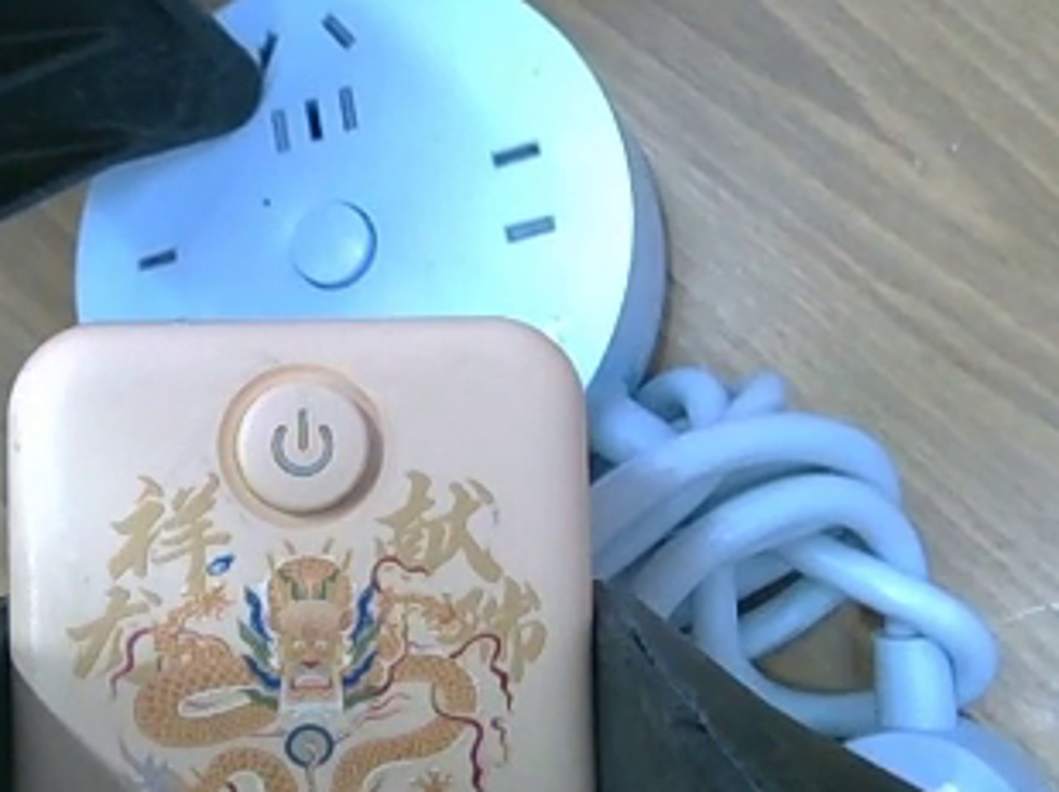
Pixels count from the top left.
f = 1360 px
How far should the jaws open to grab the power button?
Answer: 0.013 metres
